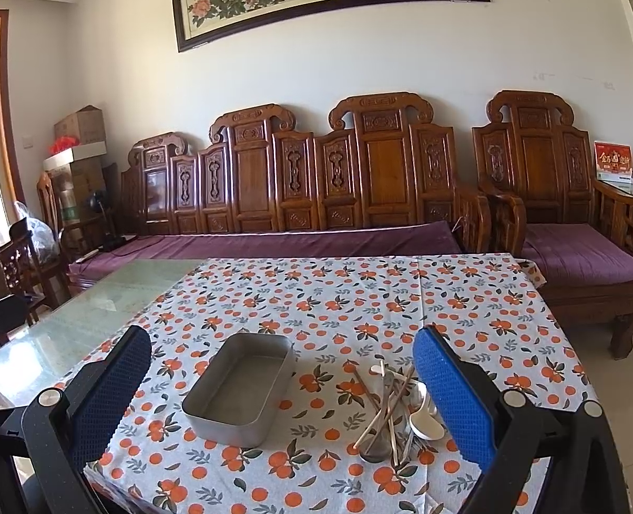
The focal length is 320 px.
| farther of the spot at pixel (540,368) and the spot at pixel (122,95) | The spot at pixel (122,95) |
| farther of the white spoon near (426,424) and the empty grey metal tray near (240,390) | The empty grey metal tray |
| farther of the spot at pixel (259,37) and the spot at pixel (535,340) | The spot at pixel (259,37) |
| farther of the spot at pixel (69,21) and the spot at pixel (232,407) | The spot at pixel (69,21) |
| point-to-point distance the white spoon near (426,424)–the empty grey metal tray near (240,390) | 302 millimetres |
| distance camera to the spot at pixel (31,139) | 1580 millimetres |
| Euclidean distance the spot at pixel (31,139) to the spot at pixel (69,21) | 1172 millimetres |
